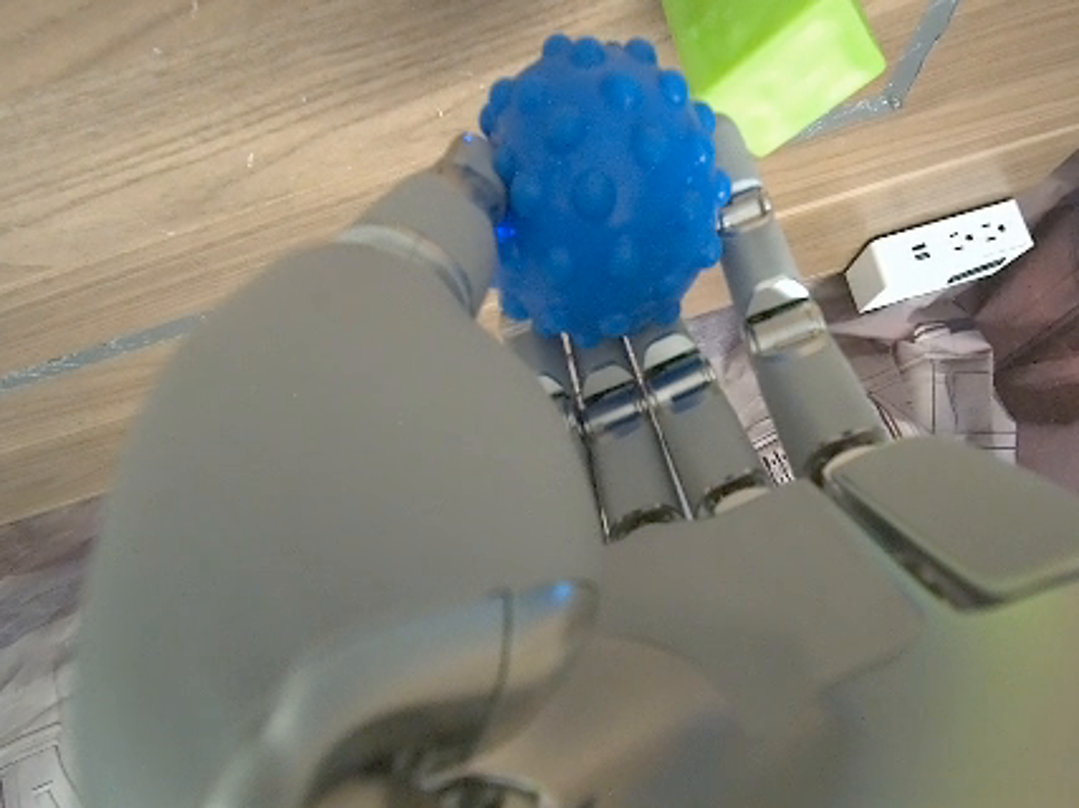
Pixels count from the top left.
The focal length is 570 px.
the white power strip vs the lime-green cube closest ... lime-green cube
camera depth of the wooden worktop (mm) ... 218
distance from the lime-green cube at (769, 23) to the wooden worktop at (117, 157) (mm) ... 244
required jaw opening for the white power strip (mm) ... 59
